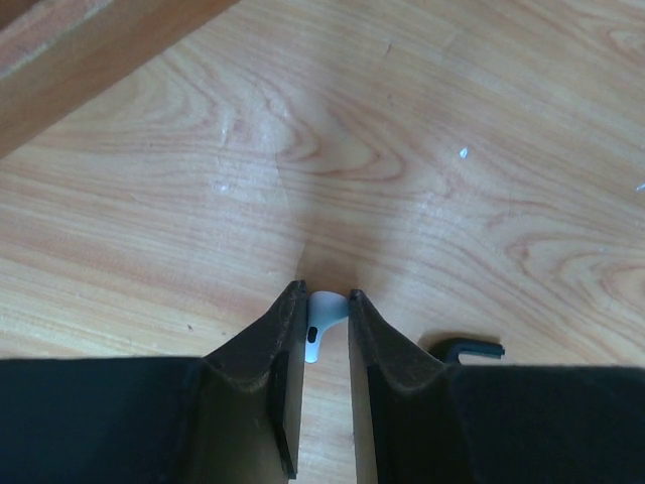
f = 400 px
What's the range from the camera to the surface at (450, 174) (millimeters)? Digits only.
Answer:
133
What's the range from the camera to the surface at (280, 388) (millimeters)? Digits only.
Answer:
70
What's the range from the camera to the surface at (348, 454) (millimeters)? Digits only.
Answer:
186
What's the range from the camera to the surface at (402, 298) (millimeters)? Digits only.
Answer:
152
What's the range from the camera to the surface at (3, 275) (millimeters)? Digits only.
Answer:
153
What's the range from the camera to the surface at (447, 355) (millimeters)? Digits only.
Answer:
153
